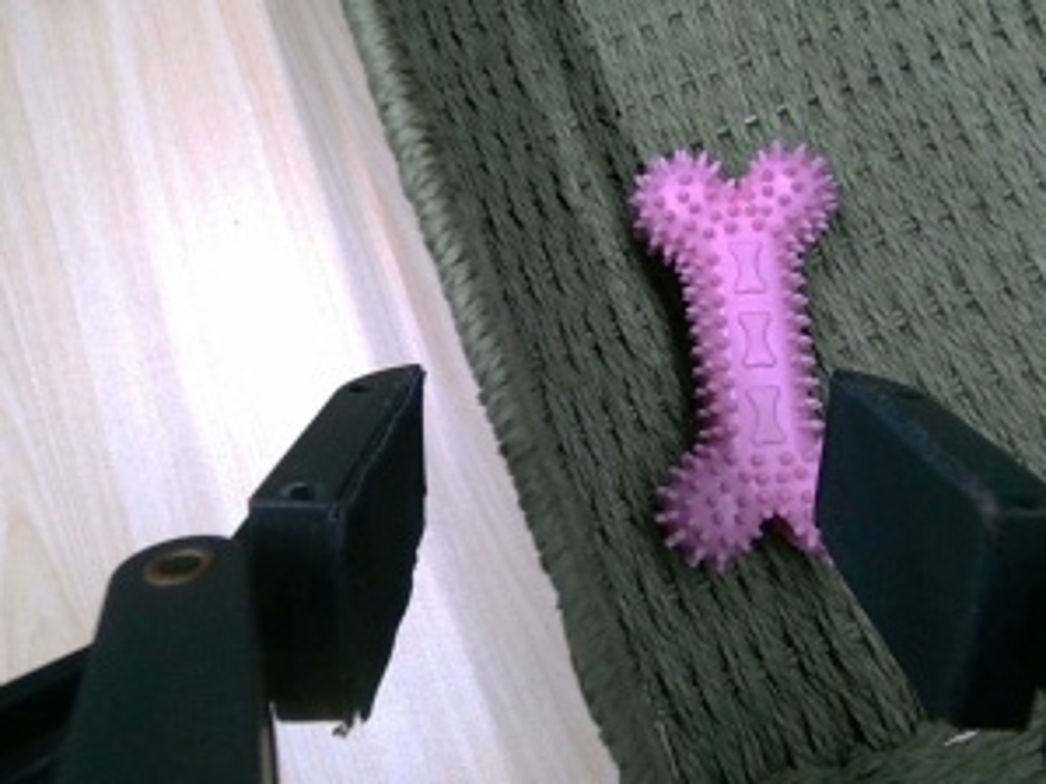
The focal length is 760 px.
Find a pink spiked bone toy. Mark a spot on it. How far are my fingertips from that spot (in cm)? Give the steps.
Where the fingertips would meet: at (608, 408), depth ≈ 11.2 cm
Pink spiked bone toy: at (732, 232), depth ≈ 20.8 cm
Forward = object depth - fingertip depth = 20.8 - 11.2 = 9.6 cm
Right of the fingertips ≈ 4.2 cm
Down from the fingertips ≈ -4.2 cm
Total distance = √(forward² + right² + down²) = √(9.6² + 4.2² + (-4.2)²) = 11.3 cm
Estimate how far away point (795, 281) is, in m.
0.21
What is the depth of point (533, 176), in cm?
24.9
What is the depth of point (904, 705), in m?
0.21
